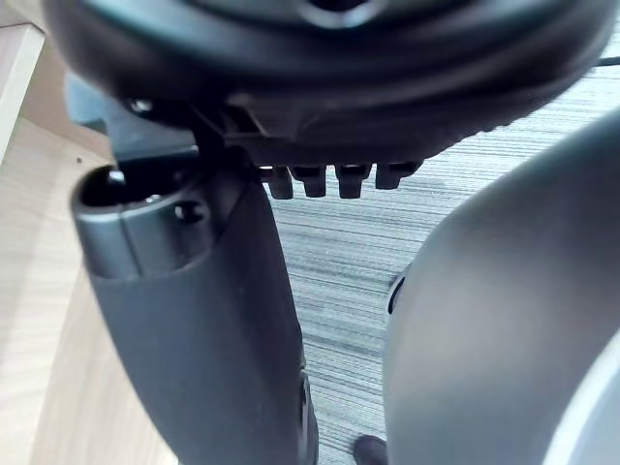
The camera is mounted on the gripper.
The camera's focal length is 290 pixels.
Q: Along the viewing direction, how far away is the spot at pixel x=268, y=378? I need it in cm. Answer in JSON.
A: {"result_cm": 7}
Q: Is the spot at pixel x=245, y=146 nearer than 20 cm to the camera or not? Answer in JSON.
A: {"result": true}
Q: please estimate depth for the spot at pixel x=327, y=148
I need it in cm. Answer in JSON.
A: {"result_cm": 7}
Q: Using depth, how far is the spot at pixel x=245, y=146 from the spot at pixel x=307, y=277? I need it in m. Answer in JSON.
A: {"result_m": 0.60}
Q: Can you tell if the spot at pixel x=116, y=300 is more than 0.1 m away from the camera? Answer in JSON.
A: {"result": false}
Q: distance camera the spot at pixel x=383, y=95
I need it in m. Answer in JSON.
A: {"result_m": 0.05}
